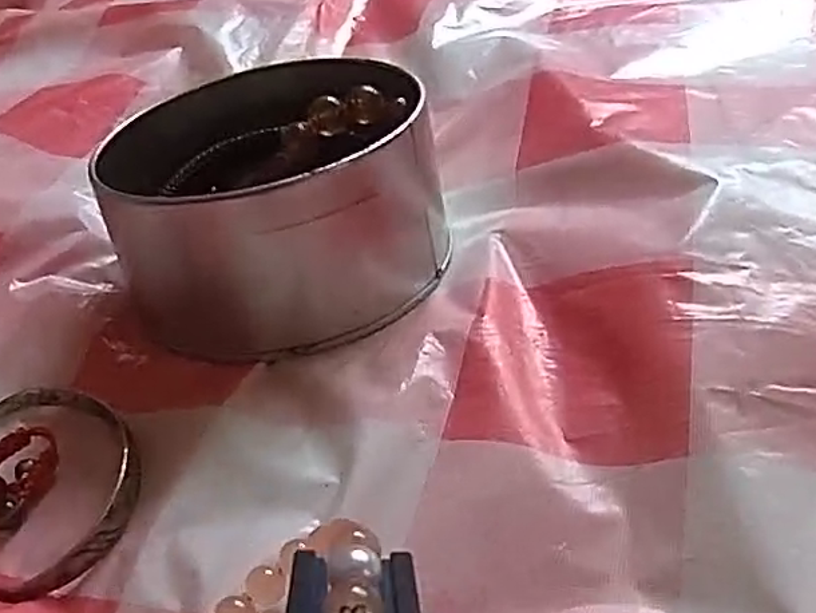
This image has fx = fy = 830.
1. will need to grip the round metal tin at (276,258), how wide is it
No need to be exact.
9 cm
